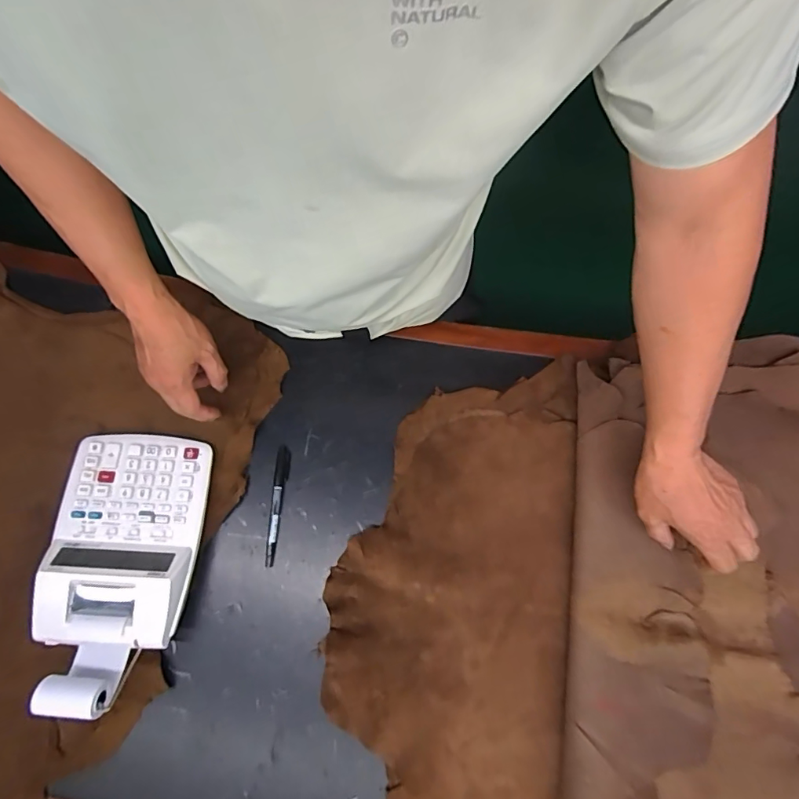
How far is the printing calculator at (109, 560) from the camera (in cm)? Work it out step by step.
Opposite edges: (149, 434), (77, 719)
Real size ≈ 31.9 cm
Size in the image = √((149 - 77)² + (719 - 434)²) = 294 px
Focal length ≈ 470 px
Distance = focal length × real size / size in the image = 470 × 31.9 / 294 = 51.0 cm
